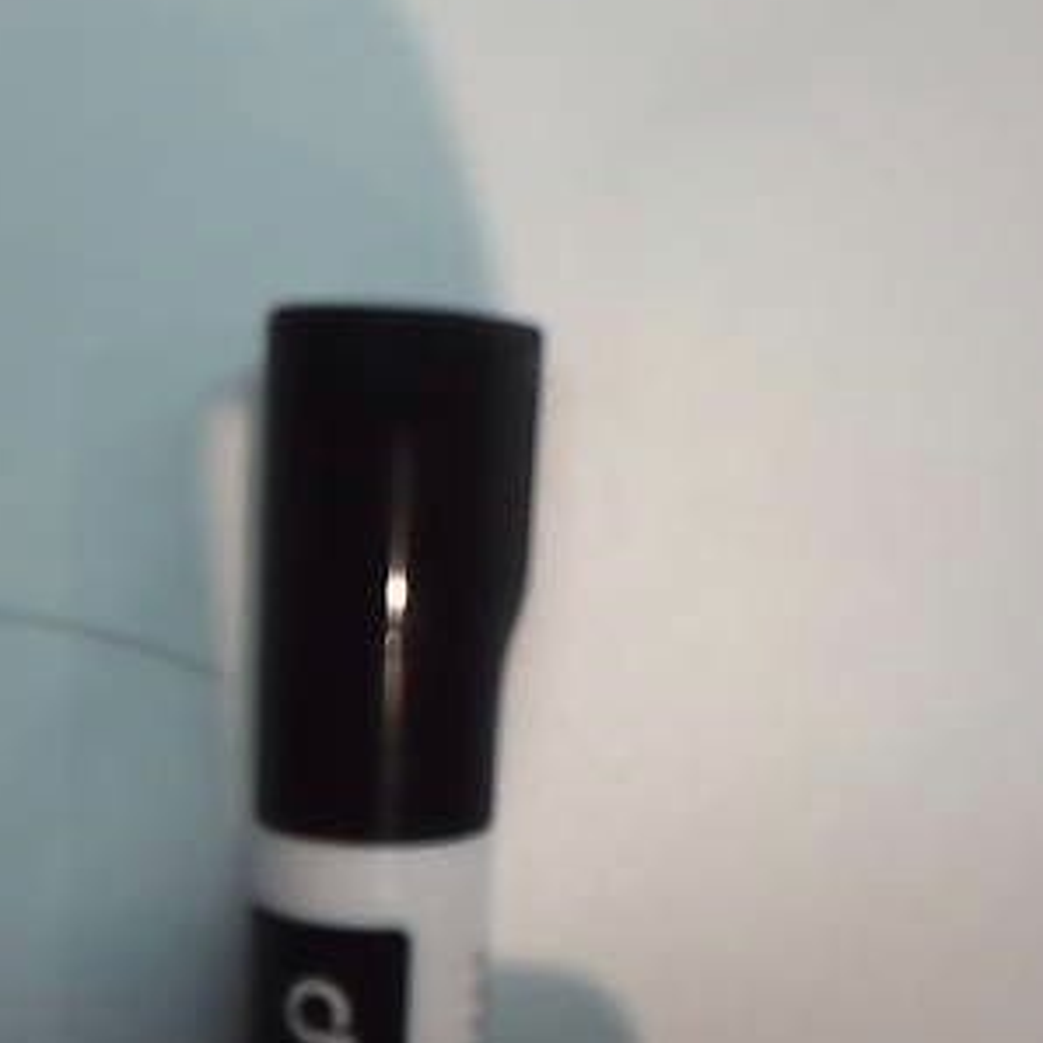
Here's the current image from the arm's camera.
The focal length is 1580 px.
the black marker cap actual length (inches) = 1
